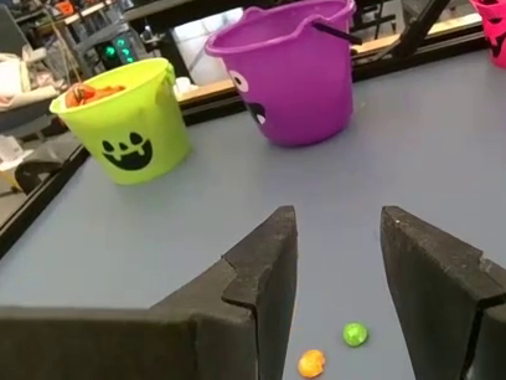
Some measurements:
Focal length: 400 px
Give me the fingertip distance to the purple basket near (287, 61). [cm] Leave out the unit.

29.4

